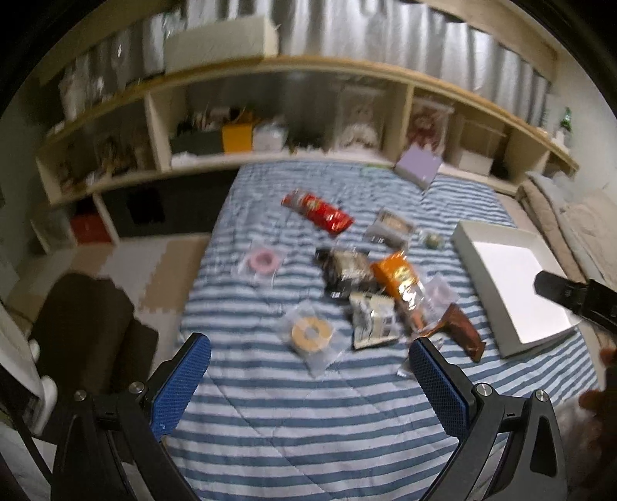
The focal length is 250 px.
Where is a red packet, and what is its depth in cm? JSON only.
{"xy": [318, 210], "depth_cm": 46.8}
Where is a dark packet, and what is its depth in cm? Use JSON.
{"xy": [347, 268], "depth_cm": 38.4}
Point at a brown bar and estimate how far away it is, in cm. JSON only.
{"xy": [461, 330], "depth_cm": 33.5}
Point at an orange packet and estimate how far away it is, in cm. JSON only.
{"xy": [399, 276], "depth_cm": 37.8}
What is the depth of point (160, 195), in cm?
70.9
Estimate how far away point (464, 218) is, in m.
0.57
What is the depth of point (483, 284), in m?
0.39
